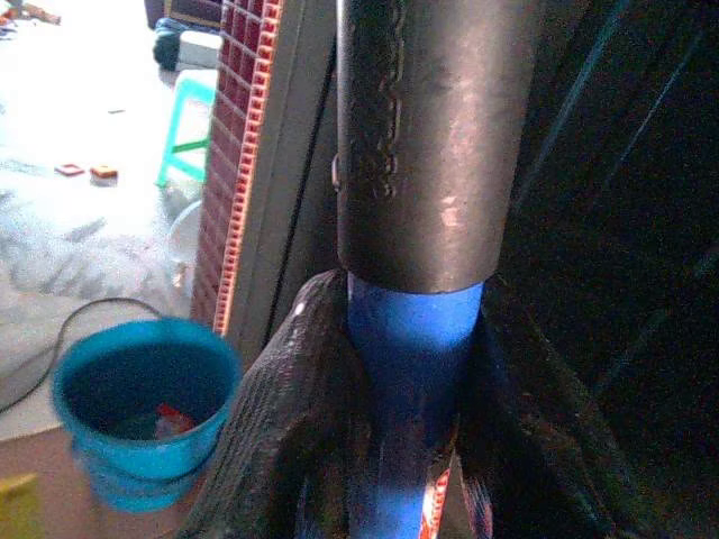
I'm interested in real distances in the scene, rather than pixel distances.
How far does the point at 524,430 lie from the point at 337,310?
3.3cm

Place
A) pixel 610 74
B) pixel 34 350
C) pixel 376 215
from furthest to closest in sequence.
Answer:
pixel 34 350, pixel 610 74, pixel 376 215

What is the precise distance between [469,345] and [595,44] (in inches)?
27.01

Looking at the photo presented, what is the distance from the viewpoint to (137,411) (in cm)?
82.6

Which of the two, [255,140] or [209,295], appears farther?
[209,295]

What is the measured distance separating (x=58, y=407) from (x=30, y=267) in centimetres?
63.9

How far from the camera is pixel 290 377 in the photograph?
2.38 inches

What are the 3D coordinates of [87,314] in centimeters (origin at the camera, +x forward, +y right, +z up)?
(101.5, -60.7, -12.0)

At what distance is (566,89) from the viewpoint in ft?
2.096

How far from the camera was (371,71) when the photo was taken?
0.057m

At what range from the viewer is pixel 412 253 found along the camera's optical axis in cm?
6.1

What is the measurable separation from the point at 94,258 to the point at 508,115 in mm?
1306

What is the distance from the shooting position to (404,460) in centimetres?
8.0

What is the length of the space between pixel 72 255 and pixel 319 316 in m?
1.296

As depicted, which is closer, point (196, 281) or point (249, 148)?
point (249, 148)

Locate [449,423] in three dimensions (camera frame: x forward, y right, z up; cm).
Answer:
(7.9, 1.6, -2.8)

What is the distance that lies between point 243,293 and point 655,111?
0.744m

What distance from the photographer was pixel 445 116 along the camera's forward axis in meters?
0.056

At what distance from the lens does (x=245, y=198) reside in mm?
767

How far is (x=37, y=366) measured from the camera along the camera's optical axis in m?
0.884

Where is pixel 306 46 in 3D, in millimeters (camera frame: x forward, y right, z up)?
(660, -75, 313)

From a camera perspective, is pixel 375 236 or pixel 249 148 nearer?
pixel 375 236

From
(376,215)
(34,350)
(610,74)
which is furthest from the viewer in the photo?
(34,350)
